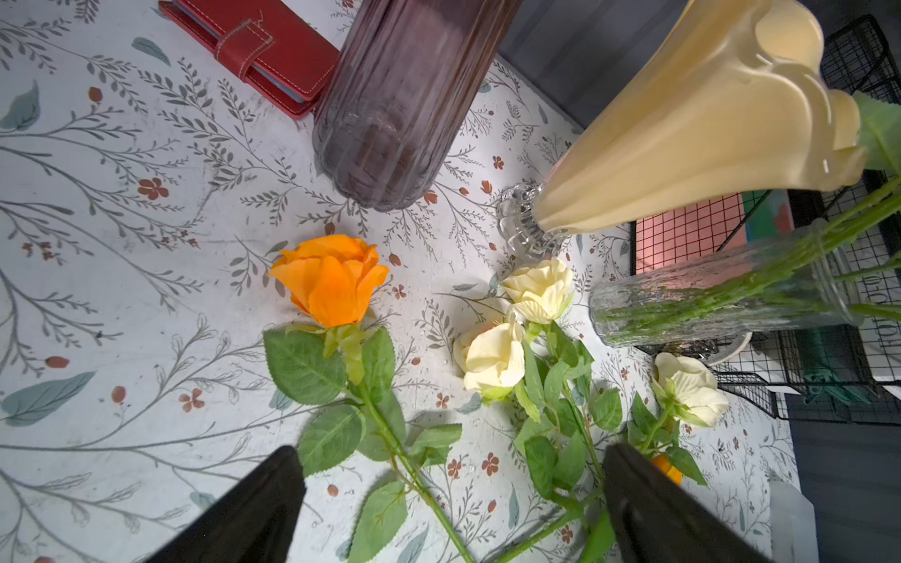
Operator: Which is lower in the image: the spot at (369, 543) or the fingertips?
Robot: the spot at (369, 543)
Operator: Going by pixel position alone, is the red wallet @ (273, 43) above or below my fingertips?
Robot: above
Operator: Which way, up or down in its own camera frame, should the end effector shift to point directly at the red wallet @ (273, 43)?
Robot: up
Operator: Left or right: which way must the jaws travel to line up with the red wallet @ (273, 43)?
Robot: left
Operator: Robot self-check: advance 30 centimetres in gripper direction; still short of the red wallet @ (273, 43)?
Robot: no
